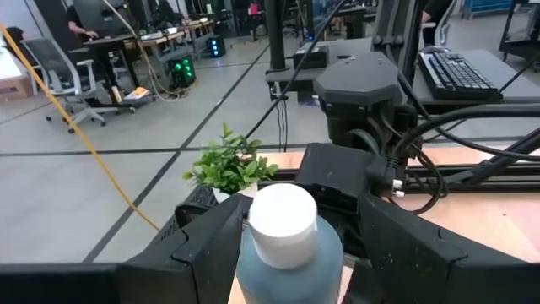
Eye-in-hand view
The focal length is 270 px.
How long is a straight line from the fingertips to the bottle? No need to be exact. Answer: Around 26 mm to the bottle.
